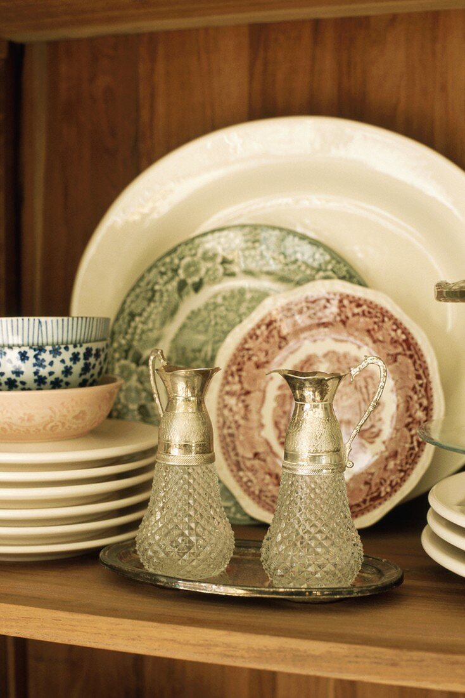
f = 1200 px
Please tell me the depth of the green floral pattern plate at (x=208, y=304) as seen from the camera. Use m. 1.134 meters
Please tell me the depth of the ornate silver handle at (x=374, y=400) as seen from the camera. Use m. 0.898 meters
Please tell me the depth of the crystal jug at (x=316, y=488) as seen from the camera. Use m. 0.893 meters
Please tell me the depth of the oval silver tray at (x=254, y=576) as seen from the camera. Use m. 0.916 meters
Please tell me the depth of pixel (x=405, y=395) as seen from the camera. Use m. 1.056 meters
Please tell me the depth of pixel (x=438, y=59) as seen from the camera. Use m. 1.134 meters
I need to know: is pixel (x=436, y=101) over 2 meters from the camera? no
